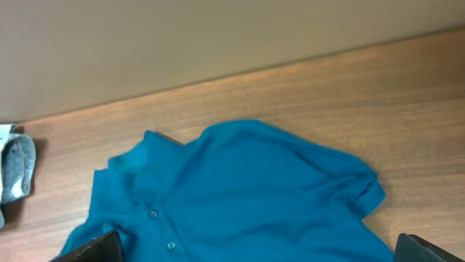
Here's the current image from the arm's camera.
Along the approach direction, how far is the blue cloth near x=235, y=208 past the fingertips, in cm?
roughly 28.2 cm
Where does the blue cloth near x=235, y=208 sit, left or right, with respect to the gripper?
left
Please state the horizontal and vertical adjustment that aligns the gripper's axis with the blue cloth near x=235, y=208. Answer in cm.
left 4.7 cm and down 20.1 cm
